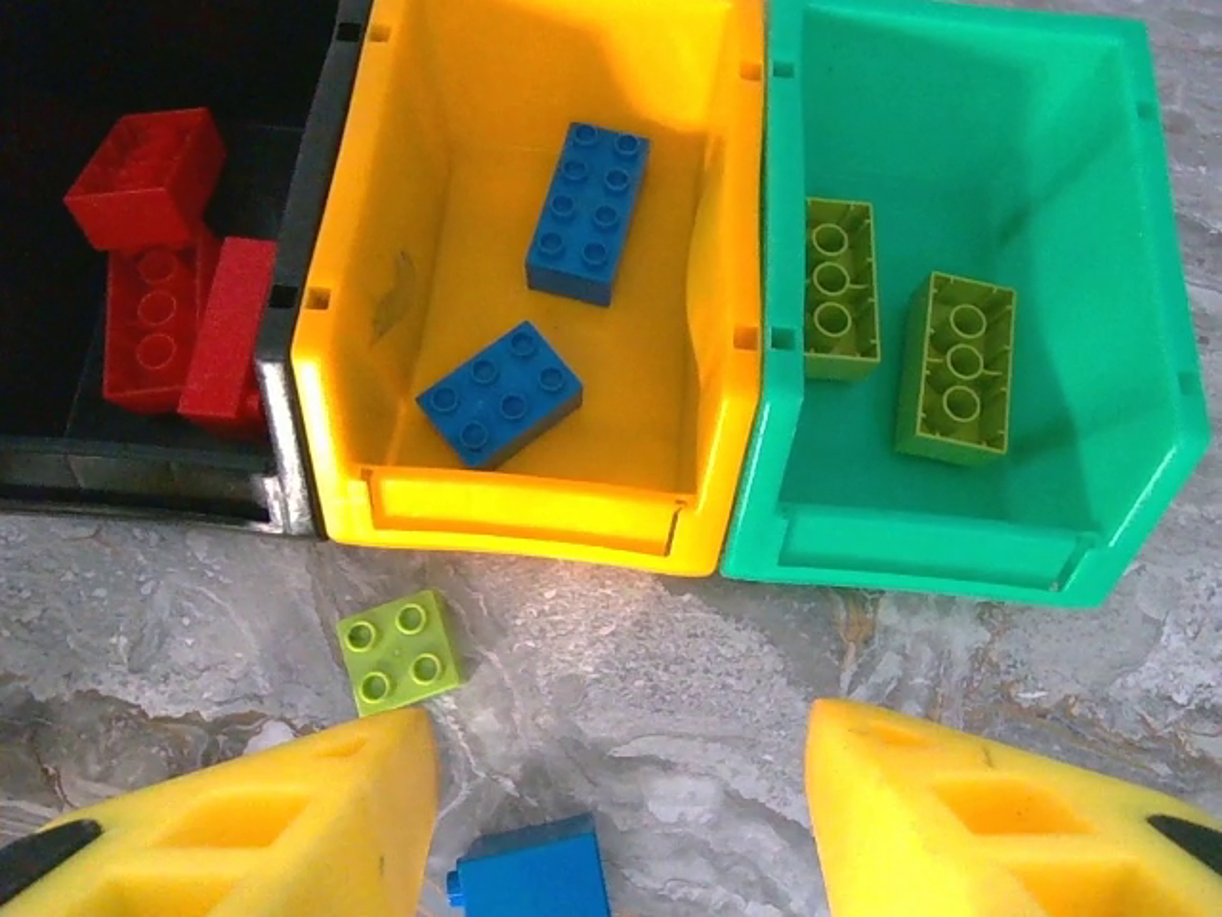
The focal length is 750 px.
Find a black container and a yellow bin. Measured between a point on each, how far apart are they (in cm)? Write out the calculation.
Black container: at (270, 65), depth ≈ 27.1 cm
Yellow bin: at (468, 94), depth ≈ 27.2 cm
Offset in the image plane ≈ 7.3 cm
Depth offset = 27.2 - 27.1 = 0.1 cm
Total distance = √(offset in the image plane² + depth offset²) = √(7.3² + 0.1²) = 7.3 cm
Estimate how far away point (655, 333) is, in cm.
28.0
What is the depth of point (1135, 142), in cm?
22.1
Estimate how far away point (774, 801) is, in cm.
24.1
